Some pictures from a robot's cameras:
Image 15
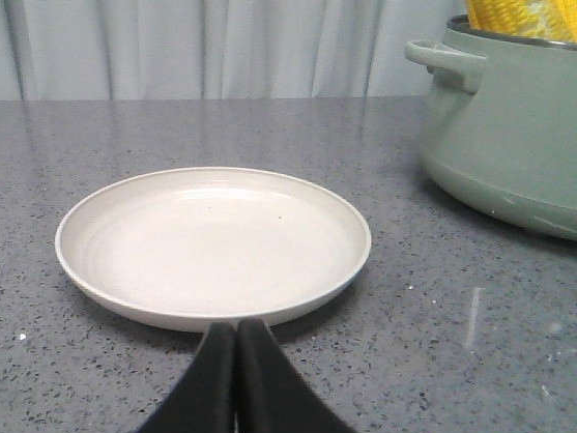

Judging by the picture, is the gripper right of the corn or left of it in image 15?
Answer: left
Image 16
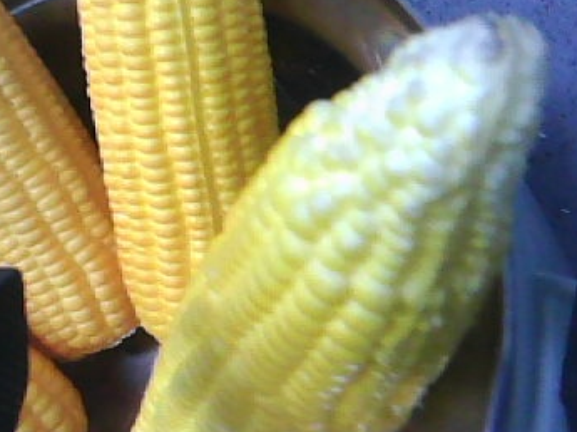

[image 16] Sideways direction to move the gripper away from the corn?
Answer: right
